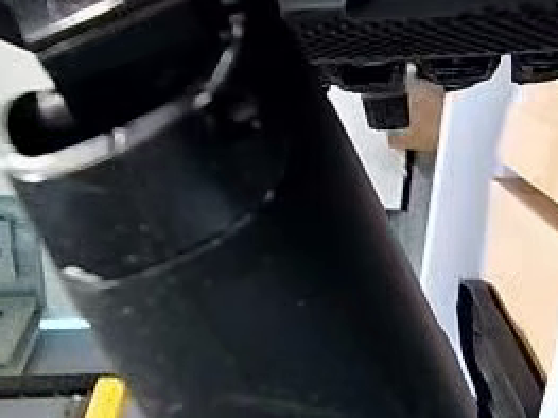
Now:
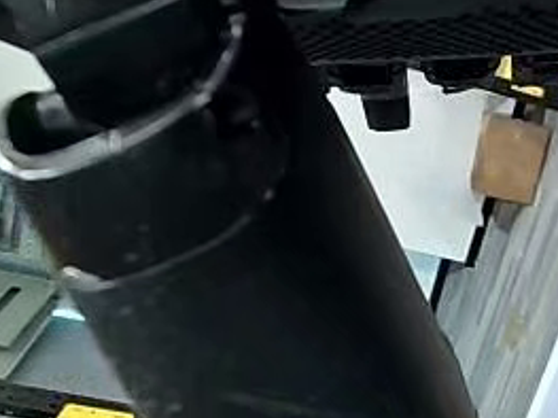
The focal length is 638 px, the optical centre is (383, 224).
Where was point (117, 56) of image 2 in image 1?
on the gripper
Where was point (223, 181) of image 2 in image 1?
on the gripper
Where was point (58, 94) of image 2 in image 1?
on the gripper
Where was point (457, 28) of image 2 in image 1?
on the gripper
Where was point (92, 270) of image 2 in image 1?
on the gripper
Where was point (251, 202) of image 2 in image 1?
on the gripper
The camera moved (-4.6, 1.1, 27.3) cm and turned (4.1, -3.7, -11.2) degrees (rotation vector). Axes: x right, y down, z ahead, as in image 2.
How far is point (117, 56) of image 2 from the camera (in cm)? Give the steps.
Same point in image 1: it moves with the camera, so can't triangulate
Estimated depth ≈ 5.9 cm
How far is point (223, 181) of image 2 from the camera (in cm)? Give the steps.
Same point in image 1: it moves with the camera, so can't triangulate
Estimated depth ≈ 6.0 cm
